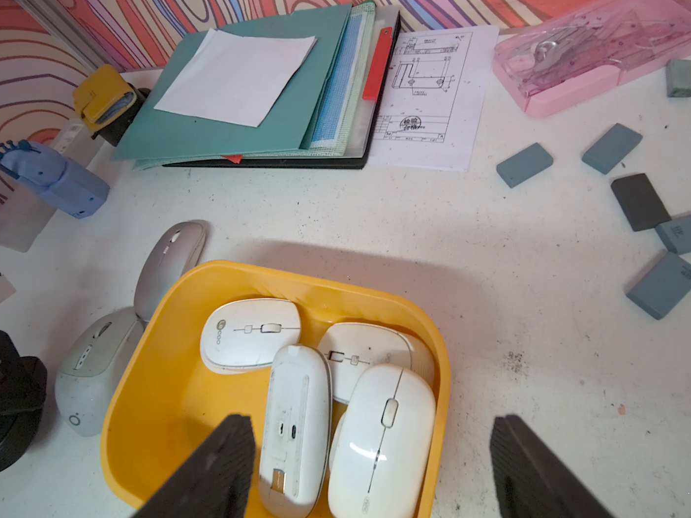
Seen from the camera, the white mouse @ (251, 327) lies at a depth of 291 mm.
The true width of the white mouse @ (251, 327) is 61 mm.
Taking its longest dimension, the white mouse @ (251, 327) measures about 91 mm.
The range from the camera to the slim mouse @ (172, 258) is 363 mm.
